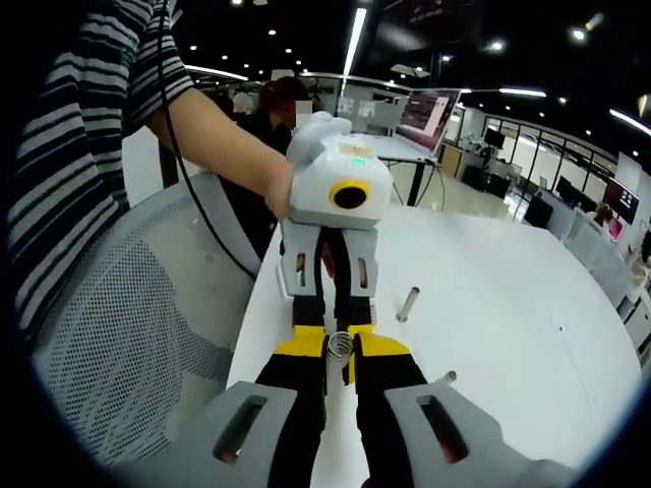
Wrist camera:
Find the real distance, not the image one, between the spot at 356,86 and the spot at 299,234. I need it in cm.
585.1 centimeters.
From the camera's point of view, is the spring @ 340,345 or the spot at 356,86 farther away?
The spot at 356,86.
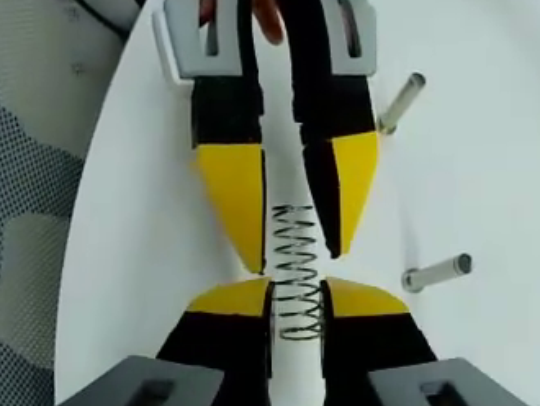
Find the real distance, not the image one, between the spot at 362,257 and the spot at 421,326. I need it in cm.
6.2 centimeters.
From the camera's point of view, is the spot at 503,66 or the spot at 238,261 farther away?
The spot at 503,66.
